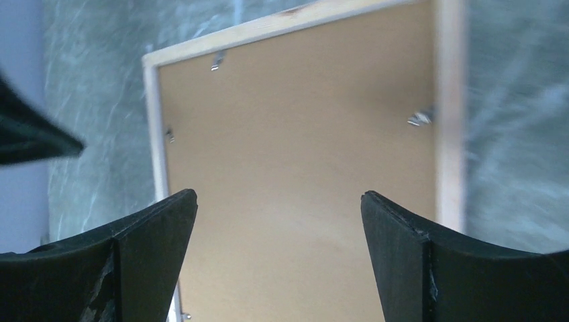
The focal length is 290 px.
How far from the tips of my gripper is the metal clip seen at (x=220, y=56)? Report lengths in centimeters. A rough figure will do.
around 22 centimeters

